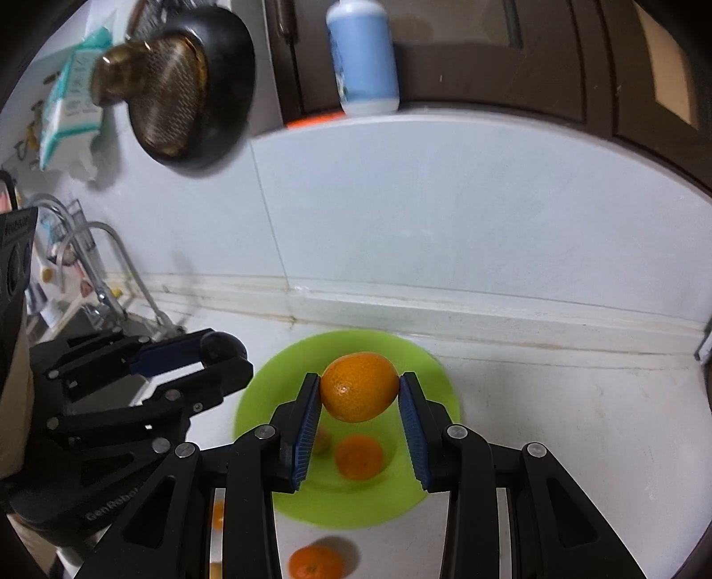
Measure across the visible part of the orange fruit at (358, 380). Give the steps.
Physical span ≈ 3.1 cm
Edge pixels: (354, 353), (365, 420)
Span in the image = √((365 - 354)² + (420 - 353)²) = 68 px
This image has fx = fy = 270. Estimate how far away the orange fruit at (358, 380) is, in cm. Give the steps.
Depth = focal length × physical span / span in the image = 270 × 3.1 / 68 = 12.3 cm
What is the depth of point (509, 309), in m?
0.281
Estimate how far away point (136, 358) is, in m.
0.109
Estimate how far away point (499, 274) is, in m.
0.266
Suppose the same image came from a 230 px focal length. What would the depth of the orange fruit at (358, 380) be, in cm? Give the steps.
Depth = focal length × physical span / span in the image = 230 × 3.1 / 68 = 10.5 cm
